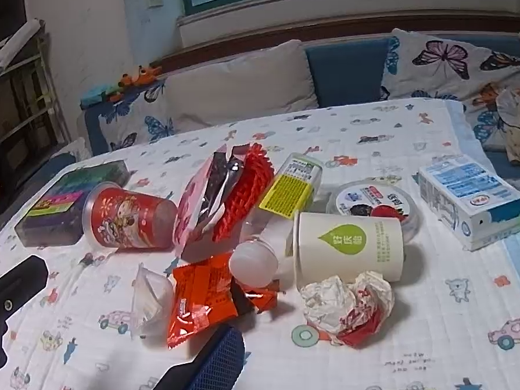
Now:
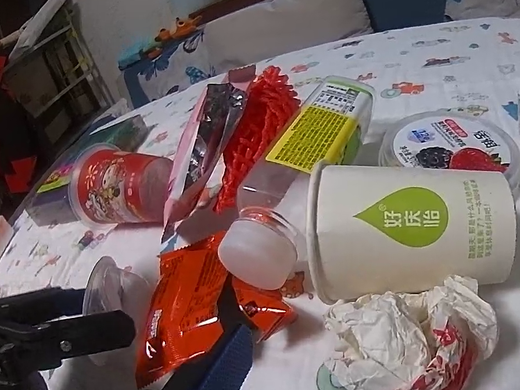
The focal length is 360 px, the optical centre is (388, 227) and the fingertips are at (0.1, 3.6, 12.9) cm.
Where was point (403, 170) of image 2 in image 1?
[342, 216]
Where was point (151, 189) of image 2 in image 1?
[159, 222]
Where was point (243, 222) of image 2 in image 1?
[246, 244]
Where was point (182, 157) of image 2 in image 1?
[195, 201]
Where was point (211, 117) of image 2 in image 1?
[215, 176]
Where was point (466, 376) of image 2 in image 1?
[378, 324]
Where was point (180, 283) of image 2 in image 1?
[195, 285]
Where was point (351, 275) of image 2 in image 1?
[315, 269]
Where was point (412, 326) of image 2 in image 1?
[347, 290]
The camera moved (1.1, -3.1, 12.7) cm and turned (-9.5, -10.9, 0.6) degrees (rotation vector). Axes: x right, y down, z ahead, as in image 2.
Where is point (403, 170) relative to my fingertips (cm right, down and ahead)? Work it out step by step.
In image 1: (342, 216)
Lens distortion: small
Without the rotation = (342, 216) rotated by (9.5, 10.9, -0.6) degrees = (410, 156)
Parallax in y = 156 - 170 = -14 px
Pixels from centre = 156 - 227 = -71 px
Depth = (focal length · move down - pixels from centre · move ahead) / parallax = (360 · (-3.1) - (-71) · 12.7) / (-14) = (-1116 - (-901.7)) / (-14) = -214.3 / (-14) = 15.3 cm
Right of the camera = (x - centre x) · depth / focal length = (403 - 388) · 15.3 / 360 = 0.6 cm
Down from the camera = (y - centre y) · depth / focal length = (170 - 227) · 15.3 / 360 = -2.4 cm
Offset = (right, down, depth) - fingertips = (0.6, -2.4, 15.3) - (0.1, 3.6, 12.9) = (0.5, -6.0, 2.4) cm
Between the fingers? no
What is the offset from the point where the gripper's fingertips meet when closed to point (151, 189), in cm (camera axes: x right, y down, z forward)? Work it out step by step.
In image 1: (159, 222)
Lens distortion: large, but it mostly cancels out here
Without the rotation = (159, 222) rotated by (9.5, 10.9, -0.6) degrees = (243, 167)
Parallax in x = 243 - 151 = 92 px
Pixels from centre = 243 - 388 = -145 px
Depth = (focal length · move right - pixels from centre · move ahead) / parallax = (360 · 1.1 - (-145) · 12.7) / 92 = (396 - (-1841.5)) / 92 = 2237.5 / 92 = 24.3 cm
Right of the camera ≈ -19.1 cm
Down from the camera ≈ -3.0 cm
Offset = (right, down, depth) - fingertips = (-19.1, -3.0, 24.3) - (0.1, 3.6, 12.9) = (-19.2, -6.6, 11.4) cm
Between the fingers? no
